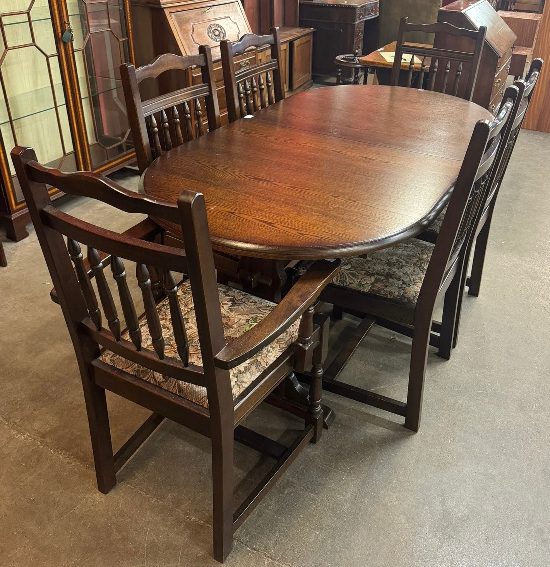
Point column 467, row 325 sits 3.37 meters from the camera.
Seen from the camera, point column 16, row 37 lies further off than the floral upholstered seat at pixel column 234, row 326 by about 1.29 meters.
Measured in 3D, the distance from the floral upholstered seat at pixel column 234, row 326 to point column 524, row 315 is 1.53 meters.
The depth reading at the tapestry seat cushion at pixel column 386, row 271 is 2.77 meters.
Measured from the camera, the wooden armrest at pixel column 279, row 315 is 2.13 meters away.
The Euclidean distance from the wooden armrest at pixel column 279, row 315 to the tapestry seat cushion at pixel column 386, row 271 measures 0.74 meters.
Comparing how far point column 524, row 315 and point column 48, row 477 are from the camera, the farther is point column 524, row 315.
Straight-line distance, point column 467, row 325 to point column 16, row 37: 2.31 meters.
